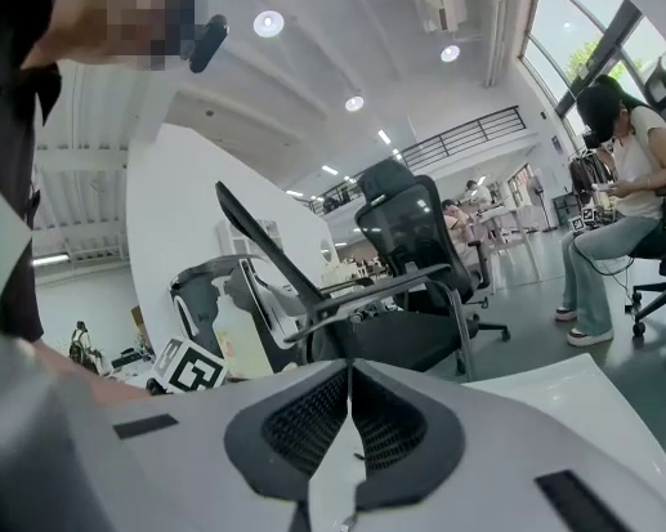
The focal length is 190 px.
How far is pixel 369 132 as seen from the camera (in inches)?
243.92

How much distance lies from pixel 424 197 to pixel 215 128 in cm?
658.7

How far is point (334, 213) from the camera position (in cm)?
664.2

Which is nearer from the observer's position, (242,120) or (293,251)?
(293,251)

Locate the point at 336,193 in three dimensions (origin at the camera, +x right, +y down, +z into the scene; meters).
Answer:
(0.116, -2.683, 7.025)

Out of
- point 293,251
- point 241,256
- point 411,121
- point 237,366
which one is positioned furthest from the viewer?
point 411,121

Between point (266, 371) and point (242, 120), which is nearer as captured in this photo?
point (266, 371)

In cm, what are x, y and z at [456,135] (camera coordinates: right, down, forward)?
(339.0, -372.1, 426.9)

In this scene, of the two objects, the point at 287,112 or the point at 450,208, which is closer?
the point at 450,208

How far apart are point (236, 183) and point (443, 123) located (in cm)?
576.5

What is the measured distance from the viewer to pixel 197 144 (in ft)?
8.451

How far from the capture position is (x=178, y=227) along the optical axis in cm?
213.1

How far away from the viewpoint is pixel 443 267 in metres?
0.412

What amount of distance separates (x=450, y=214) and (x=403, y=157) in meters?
4.099

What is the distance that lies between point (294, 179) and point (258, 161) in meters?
1.638

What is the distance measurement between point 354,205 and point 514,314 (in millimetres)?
5711

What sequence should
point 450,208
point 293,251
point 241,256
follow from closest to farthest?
point 241,256
point 450,208
point 293,251

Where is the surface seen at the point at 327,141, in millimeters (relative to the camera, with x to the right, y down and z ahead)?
(-257, -4488, 6366)

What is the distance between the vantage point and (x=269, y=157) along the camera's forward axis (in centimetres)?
635.9

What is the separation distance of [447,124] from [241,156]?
21.567 ft

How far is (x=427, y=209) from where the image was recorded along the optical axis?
792mm

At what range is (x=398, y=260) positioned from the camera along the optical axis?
3.288 feet

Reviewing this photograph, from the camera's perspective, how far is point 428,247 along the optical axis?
87.7cm
